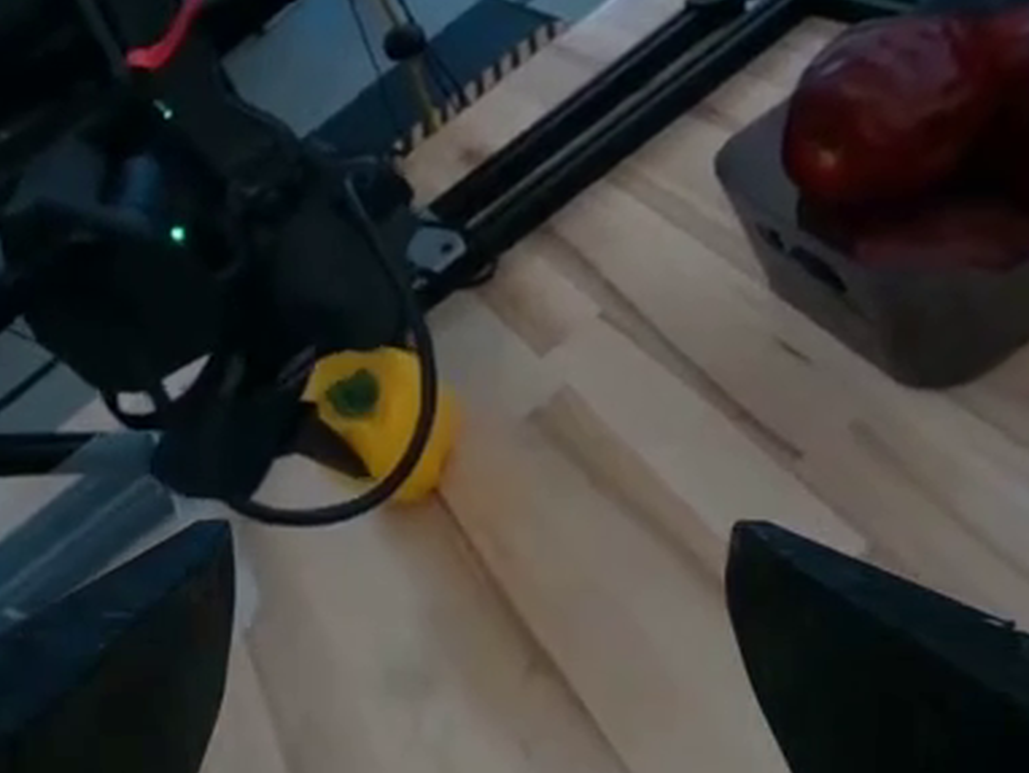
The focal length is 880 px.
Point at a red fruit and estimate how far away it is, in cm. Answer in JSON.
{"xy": [890, 114], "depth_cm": 33.8}
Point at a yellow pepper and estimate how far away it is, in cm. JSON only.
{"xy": [362, 389], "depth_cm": 43.2}
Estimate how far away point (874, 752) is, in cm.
7.9
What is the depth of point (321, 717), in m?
0.436
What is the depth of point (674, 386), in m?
0.453
